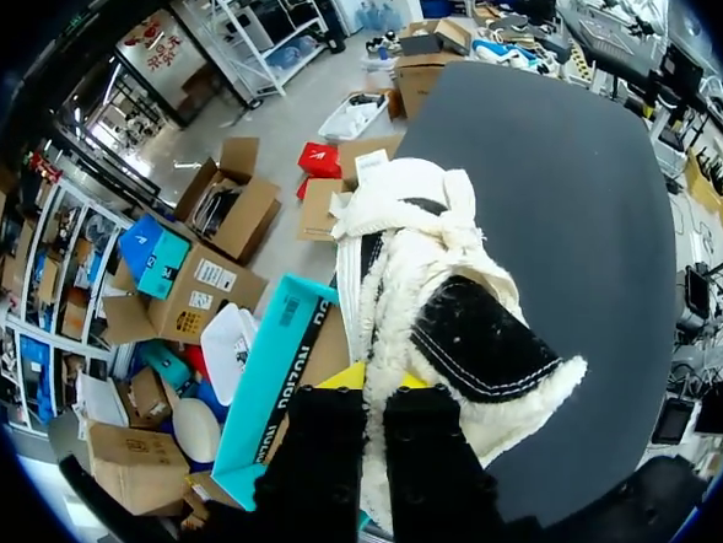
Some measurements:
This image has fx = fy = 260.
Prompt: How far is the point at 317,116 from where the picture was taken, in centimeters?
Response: 188.8cm

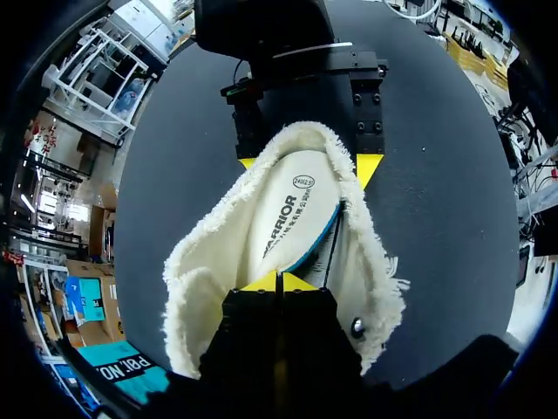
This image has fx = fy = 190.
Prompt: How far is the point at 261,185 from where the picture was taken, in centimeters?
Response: 12.6cm

